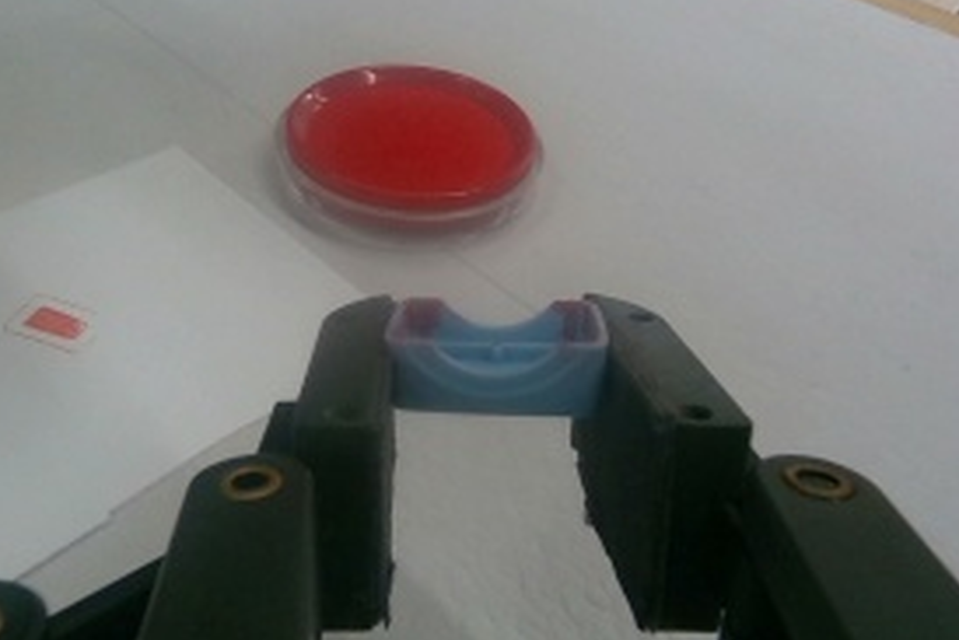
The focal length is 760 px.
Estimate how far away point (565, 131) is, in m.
0.263
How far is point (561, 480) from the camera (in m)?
0.162
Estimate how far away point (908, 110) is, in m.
0.295
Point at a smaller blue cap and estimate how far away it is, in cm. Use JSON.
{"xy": [491, 358], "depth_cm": 8.1}
